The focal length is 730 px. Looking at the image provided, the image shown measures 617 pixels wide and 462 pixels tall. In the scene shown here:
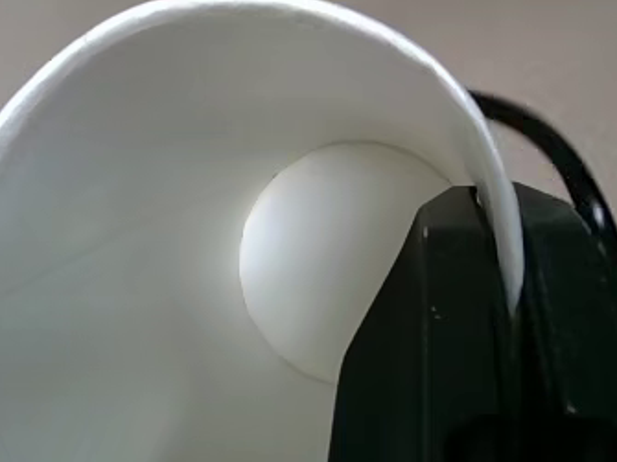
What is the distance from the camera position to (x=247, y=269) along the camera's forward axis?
0.139 meters

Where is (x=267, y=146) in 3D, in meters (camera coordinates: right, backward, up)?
(-0.007, -0.124, 0.014)

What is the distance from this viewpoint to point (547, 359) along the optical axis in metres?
0.060

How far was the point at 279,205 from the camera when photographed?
5.34 inches

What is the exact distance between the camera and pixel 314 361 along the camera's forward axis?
136 mm

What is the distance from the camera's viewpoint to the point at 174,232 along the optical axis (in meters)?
0.120

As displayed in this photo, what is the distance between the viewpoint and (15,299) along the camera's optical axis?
3.49 inches

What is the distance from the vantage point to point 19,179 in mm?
83

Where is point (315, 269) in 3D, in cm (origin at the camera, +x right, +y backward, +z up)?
(0.2, -13.6, -0.7)

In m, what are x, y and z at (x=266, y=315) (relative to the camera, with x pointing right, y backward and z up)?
(-0.007, -0.139, -0.015)

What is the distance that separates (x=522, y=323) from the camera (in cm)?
6.5

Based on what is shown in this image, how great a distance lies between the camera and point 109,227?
0.102 m
